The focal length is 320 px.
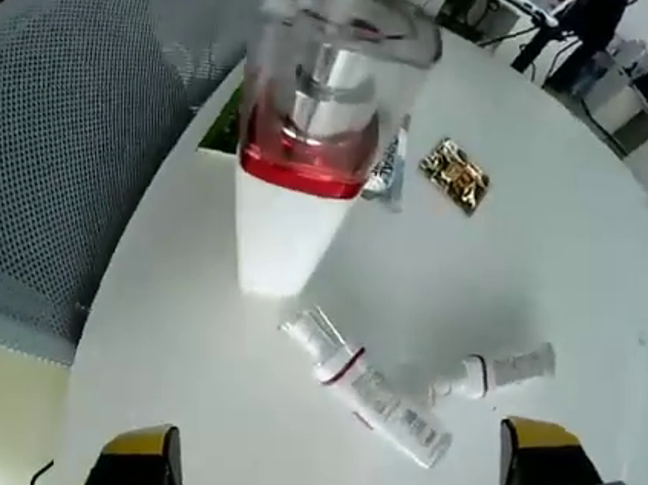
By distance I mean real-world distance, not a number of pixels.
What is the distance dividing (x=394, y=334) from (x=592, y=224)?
348 millimetres

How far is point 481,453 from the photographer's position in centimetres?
17.3

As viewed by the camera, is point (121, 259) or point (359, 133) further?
point (121, 259)

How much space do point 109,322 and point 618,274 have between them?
1.804 feet

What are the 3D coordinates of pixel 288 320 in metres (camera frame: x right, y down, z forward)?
(-0.021, 0.046, 0.186)

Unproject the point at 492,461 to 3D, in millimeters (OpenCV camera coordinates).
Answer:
(123, 158, 172)

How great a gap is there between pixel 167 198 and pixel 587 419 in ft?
1.377

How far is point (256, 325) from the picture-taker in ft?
0.594

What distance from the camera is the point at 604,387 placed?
222 mm

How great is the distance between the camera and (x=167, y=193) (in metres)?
0.203

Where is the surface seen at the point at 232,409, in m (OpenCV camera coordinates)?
(-0.053, 0.091, 0.157)

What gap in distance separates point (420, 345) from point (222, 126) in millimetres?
218

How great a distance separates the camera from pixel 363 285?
0.207 m

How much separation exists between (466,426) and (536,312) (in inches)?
4.92

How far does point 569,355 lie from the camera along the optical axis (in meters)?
0.226

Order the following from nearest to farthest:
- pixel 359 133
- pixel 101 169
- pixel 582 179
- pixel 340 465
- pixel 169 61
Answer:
1. pixel 359 133
2. pixel 340 465
3. pixel 101 169
4. pixel 169 61
5. pixel 582 179

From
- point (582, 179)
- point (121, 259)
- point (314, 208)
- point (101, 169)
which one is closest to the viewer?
point (314, 208)

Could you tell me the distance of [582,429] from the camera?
197 mm

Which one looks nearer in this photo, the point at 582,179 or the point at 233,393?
the point at 233,393

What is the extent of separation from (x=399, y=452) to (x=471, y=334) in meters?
0.100

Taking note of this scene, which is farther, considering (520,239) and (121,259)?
(520,239)

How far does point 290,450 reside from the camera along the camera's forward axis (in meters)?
0.154

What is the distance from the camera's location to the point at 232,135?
232 mm
